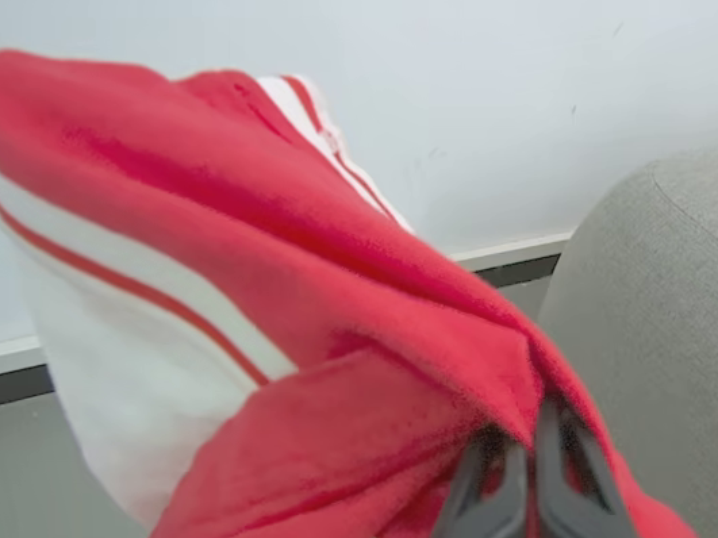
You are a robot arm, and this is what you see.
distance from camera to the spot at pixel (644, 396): 50.0 cm
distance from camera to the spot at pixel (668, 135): 86.5 cm
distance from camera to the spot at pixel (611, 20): 70.7 cm
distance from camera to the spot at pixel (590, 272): 55.2 cm
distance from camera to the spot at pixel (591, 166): 84.1 cm
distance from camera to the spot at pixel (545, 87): 72.8 cm
